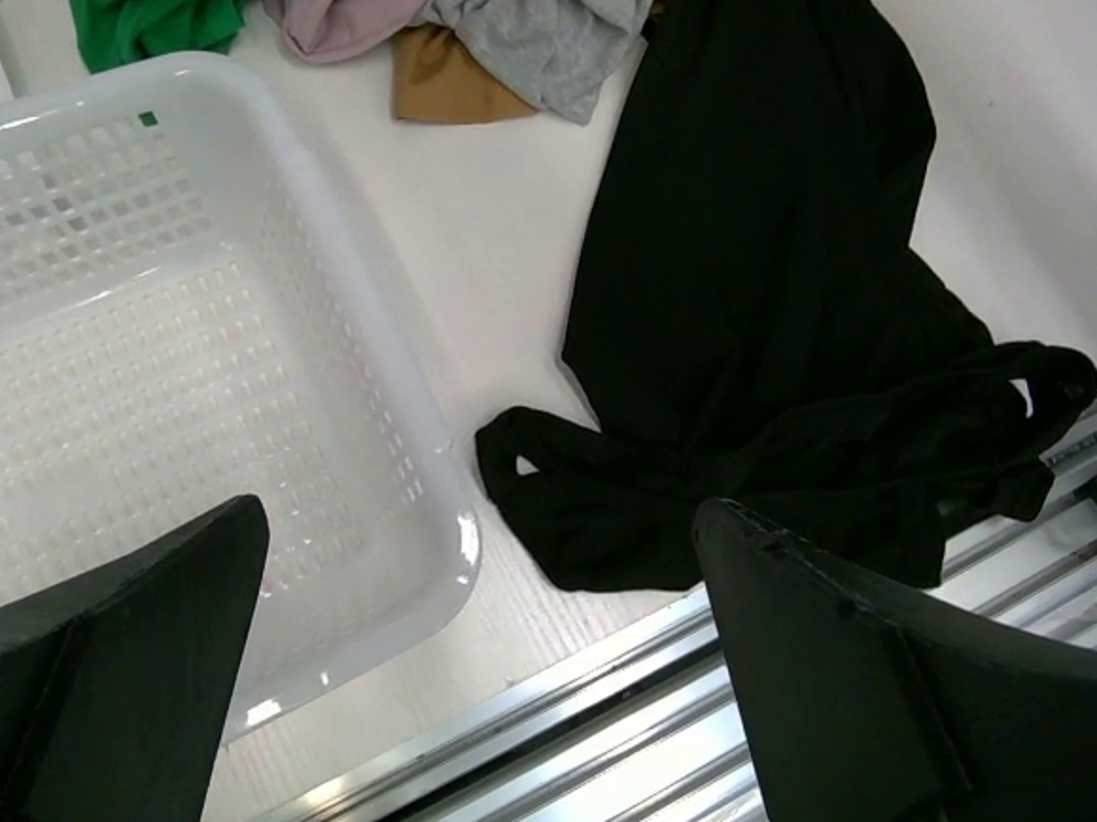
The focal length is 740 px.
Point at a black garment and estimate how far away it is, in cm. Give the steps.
Pixel: (768, 354)
Edges: (589, 229), (1058, 436)
Size in pixels = √((1058 − 589)² + (436 − 229)²) = 513 px
Real size ≈ 27.2 cm
Distance = focal length × real size / size in pixels = 740 × 27.2 / 513 = 39.2 cm
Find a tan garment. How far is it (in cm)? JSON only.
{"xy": [441, 87], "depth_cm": 42.5}
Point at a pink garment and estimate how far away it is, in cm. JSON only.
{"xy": [335, 12], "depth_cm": 40.5}
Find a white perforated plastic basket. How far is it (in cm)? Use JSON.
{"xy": [142, 333], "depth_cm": 38.6}
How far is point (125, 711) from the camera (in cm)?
9.4
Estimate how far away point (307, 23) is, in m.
0.40
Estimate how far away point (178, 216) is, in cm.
36.8
